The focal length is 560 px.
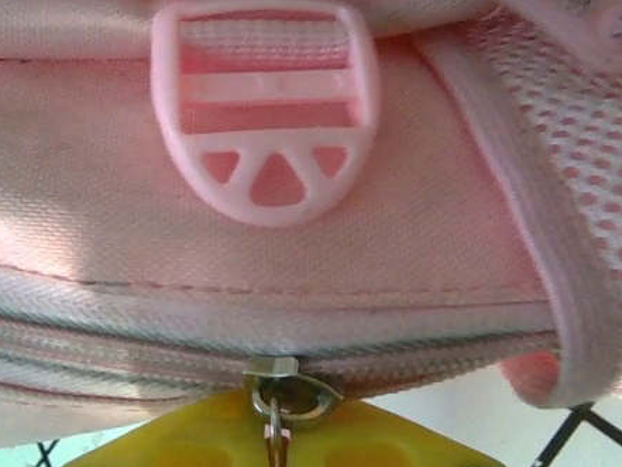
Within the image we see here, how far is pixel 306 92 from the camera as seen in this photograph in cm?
7.6

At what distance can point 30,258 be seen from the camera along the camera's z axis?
7.1cm

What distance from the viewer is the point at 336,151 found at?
75 mm

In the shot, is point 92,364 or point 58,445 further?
point 58,445

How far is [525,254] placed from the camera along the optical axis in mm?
80

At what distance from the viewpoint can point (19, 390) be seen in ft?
0.27

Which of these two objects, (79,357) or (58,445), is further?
(58,445)

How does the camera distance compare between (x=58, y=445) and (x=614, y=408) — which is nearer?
(x=614, y=408)

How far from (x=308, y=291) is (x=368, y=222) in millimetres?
13

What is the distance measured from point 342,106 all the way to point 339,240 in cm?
1.9

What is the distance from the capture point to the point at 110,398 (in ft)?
0.27

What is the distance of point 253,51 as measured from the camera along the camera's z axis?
7.6 cm

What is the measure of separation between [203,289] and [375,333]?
2.3cm

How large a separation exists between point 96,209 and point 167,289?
1.5cm

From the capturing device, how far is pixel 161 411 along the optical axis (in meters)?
0.09

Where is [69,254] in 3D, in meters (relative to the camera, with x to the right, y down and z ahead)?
(-0.032, 0.003, 0.071)

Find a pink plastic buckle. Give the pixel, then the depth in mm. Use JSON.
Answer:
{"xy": [264, 103], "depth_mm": 76}

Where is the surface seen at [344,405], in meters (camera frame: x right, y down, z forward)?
(0.005, 0.024, 0.081)
